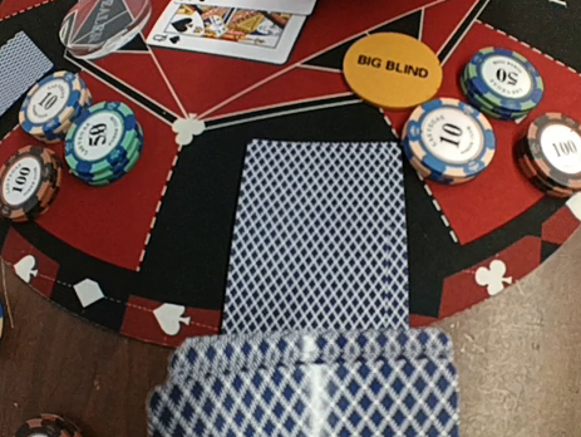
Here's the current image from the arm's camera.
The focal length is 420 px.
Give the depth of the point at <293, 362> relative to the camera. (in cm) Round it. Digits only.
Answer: 7
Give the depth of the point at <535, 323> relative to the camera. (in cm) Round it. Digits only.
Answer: 15
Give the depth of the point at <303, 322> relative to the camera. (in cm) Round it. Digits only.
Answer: 16
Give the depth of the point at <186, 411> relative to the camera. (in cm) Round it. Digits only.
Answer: 6
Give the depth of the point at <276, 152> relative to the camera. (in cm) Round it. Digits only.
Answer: 18
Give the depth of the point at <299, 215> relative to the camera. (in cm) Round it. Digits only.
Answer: 17
